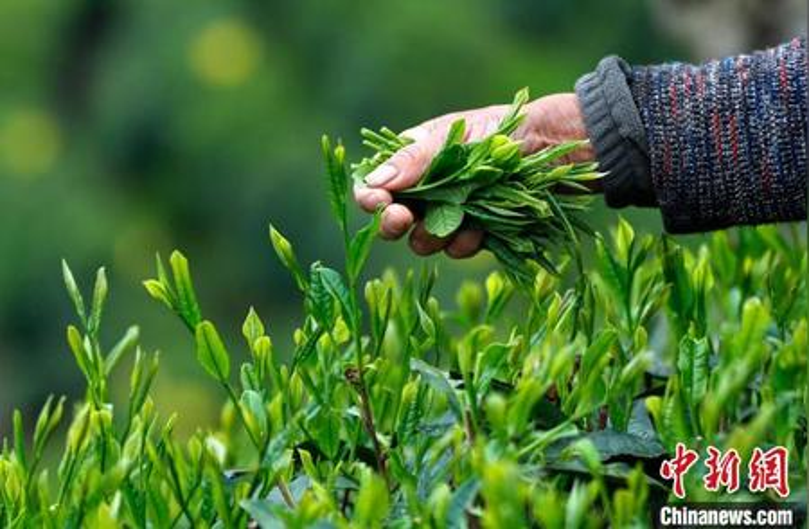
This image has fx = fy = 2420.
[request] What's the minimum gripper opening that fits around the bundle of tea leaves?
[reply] Roughly 0.09 meters.
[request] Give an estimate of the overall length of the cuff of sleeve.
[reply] Roughly 0.09 meters.
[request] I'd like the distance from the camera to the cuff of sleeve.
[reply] Roughly 1.55 meters.
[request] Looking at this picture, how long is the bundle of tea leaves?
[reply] Roughly 0.14 meters.
